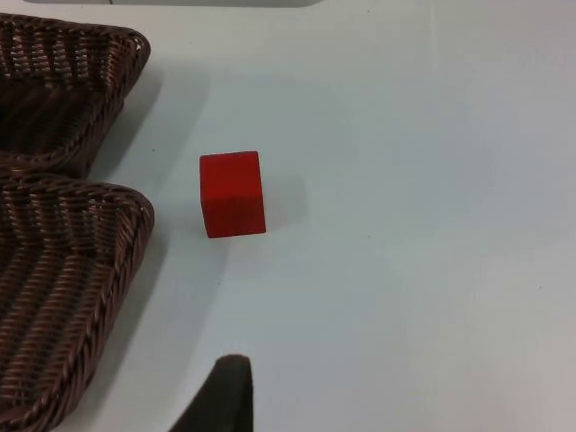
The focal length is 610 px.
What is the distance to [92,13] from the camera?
0.735m

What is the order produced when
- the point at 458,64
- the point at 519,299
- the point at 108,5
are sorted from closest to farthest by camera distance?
1. the point at 519,299
2. the point at 458,64
3. the point at 108,5

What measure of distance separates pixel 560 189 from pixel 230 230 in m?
0.278

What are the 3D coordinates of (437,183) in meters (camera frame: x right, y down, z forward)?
(0.129, -0.028, 0.528)

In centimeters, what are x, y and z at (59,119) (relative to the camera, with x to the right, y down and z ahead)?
(-21.7, -9.1, 58.0)

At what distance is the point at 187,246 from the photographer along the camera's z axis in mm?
492

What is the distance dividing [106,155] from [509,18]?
0.464 metres

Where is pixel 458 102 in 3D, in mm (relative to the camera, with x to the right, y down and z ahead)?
(166, -111, 599)

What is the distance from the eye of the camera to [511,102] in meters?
0.595

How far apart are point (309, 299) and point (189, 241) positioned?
0.113 metres

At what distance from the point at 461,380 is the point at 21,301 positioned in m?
0.320

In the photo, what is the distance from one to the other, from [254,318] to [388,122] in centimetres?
24.6

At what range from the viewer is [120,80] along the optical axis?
1.762 ft

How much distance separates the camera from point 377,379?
40.9cm

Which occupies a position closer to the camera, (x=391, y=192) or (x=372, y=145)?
(x=391, y=192)

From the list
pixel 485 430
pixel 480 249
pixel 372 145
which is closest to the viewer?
pixel 485 430

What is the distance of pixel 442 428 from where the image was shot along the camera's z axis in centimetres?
38.6

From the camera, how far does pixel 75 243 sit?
47.5 cm

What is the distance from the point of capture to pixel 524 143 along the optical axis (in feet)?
1.825

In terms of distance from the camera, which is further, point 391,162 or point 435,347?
point 391,162

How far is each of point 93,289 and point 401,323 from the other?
0.229 m

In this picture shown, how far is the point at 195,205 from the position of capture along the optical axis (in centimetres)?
52.2
